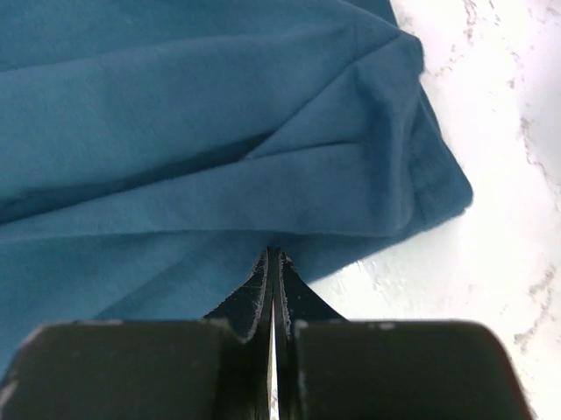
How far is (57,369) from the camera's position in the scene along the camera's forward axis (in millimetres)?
31

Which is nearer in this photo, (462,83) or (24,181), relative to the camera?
(24,181)

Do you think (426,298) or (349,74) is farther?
(426,298)

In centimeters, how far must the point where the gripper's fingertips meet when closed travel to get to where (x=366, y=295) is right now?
4.8

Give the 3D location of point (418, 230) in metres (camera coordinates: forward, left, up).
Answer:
(0.148, -0.060, -0.009)

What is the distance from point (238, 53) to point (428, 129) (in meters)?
0.084

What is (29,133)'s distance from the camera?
0.130 meters

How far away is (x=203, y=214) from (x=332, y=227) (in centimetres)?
5.2

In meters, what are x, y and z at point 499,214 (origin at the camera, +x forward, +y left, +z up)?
(0.157, -0.102, -0.002)

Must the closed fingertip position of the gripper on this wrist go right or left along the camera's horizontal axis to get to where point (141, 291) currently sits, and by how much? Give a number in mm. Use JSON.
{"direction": "left", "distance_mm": 56}

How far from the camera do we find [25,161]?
130 mm

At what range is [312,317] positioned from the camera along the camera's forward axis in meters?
0.079

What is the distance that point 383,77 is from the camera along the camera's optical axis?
5.32 inches

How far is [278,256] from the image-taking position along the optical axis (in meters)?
0.134

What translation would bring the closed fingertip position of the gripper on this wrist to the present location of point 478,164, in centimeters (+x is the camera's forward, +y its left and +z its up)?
(0.7, -9.3, 4.2)

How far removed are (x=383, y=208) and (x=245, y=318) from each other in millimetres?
82

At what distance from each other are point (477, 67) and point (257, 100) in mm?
101

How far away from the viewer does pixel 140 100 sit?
13.3 centimetres

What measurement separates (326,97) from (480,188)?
0.275ft

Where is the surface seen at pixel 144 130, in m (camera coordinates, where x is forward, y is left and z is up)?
(0.133, 0.053, 0.031)

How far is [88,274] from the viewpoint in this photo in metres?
0.139

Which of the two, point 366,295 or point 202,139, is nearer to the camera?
point 202,139

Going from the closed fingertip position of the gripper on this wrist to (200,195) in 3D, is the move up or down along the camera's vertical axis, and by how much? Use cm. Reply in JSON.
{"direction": "up", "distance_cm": 2.7}

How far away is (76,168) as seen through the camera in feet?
0.436

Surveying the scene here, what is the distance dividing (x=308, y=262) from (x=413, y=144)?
67mm
